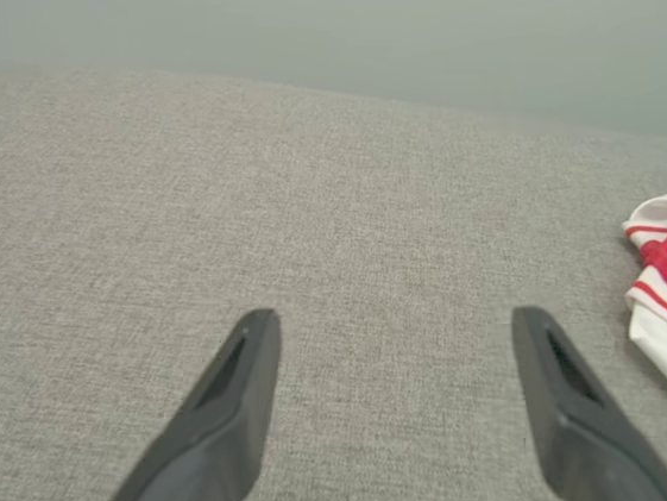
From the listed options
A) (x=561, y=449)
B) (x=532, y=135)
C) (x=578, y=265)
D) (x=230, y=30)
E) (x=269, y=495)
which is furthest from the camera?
(x=230, y=30)

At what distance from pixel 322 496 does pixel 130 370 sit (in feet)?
0.244

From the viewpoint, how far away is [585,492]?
2.70 inches

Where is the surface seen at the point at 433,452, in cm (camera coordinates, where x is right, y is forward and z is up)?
(2.9, 16.4, -5.9)

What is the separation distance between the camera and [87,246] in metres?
0.238

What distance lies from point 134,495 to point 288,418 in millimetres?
108

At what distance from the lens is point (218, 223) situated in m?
0.252

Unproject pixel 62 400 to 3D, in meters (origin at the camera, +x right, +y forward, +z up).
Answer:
(-0.079, 0.180, -0.045)

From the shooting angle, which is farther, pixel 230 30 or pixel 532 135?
pixel 230 30

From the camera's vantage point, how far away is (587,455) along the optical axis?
0.226 feet

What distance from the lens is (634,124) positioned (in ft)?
2.149

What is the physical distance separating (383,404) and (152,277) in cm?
9.9

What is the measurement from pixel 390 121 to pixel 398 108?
0.024m

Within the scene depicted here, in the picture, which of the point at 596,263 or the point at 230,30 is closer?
the point at 596,263

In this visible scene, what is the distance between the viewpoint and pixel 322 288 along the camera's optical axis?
0.220m

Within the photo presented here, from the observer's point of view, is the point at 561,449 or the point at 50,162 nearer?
the point at 561,449

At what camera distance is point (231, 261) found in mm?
232

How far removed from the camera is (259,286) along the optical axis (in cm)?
22.0

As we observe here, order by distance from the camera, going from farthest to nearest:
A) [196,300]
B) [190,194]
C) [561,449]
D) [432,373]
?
1. [190,194]
2. [196,300]
3. [432,373]
4. [561,449]

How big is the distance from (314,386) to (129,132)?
0.200 m

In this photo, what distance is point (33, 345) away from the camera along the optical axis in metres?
0.197

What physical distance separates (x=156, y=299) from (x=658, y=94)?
0.631 m

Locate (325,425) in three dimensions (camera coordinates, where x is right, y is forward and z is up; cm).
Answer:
(-0.2, 17.2, -5.2)
